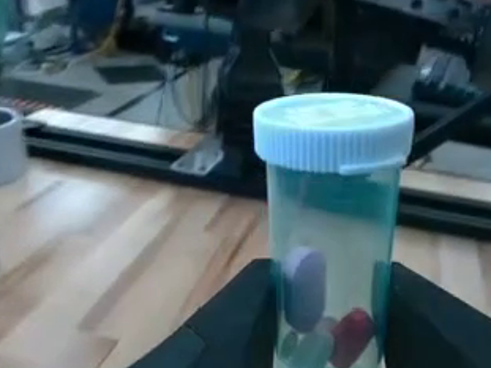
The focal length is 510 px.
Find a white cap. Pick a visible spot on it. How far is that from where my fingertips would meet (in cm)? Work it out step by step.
Where the fingertips would meet: pixel (328, 284), depth ≈ 11.0 cm
White cap: pixel (327, 133), depth ≈ 7.8 cm
Ahead = object depth − fingertip depth = 7.8 − 11.0 = -3.2 cm
Right of the fingertips ≈ -0.3 cm
Down from the fingertips ≈ -2.8 cm
Distance = √(ahead² + right² + down²) = √((-3.2)² + (-0.3)² + (-2.8)²) = 4.3 cm
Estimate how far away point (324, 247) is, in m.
0.089
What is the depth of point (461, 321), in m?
0.076
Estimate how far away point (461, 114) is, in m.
0.547
